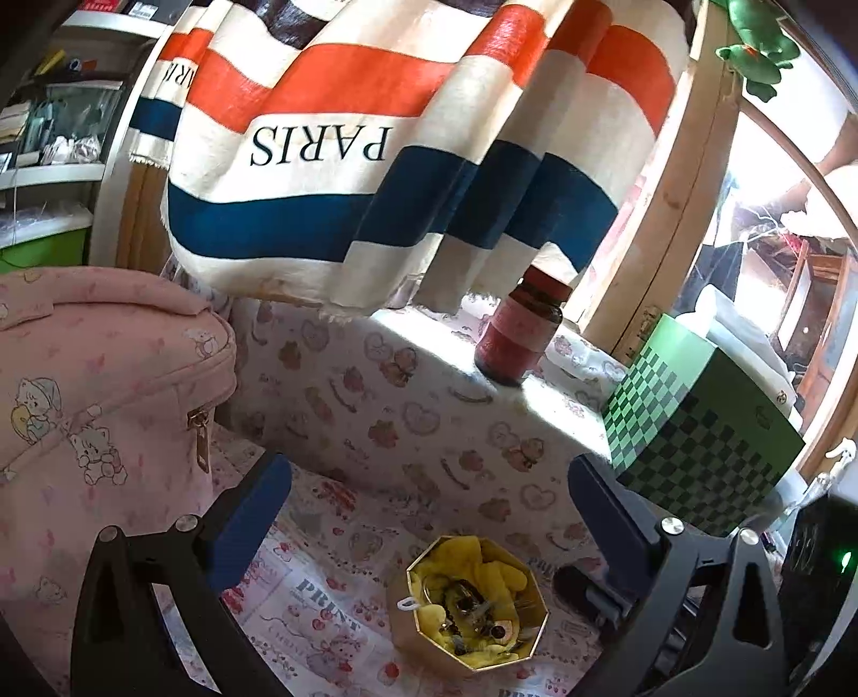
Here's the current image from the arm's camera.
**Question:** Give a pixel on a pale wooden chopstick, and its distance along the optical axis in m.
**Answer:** No pale wooden chopstick in view

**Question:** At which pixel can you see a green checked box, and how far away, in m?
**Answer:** (697, 429), 0.183 m

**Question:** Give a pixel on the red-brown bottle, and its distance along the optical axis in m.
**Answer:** (518, 335), 0.264 m

